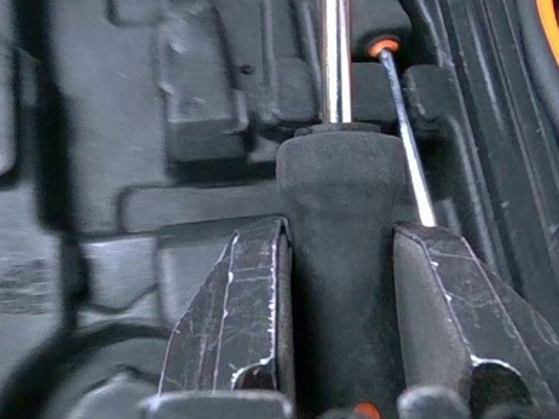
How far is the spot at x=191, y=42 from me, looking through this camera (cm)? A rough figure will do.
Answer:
16 cm
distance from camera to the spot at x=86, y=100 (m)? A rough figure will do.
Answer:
0.17 m
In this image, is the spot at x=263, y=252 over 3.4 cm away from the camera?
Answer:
yes
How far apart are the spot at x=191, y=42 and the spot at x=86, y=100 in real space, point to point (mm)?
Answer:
37 mm
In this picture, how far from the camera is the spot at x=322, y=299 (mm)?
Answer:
89 mm
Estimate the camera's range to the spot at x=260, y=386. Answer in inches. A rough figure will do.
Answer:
2 in
